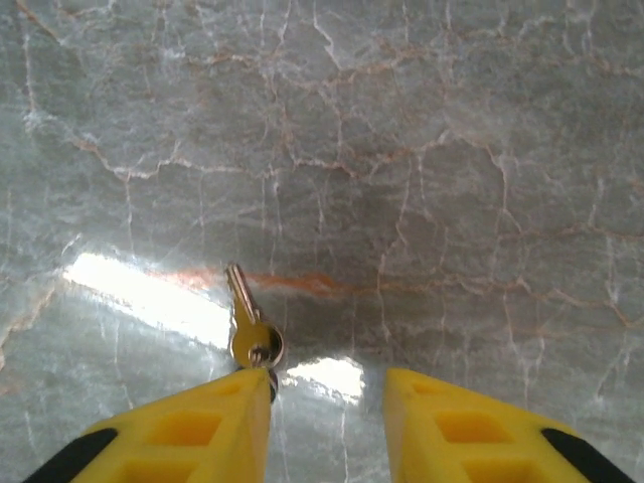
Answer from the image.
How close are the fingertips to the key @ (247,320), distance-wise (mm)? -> 29 mm
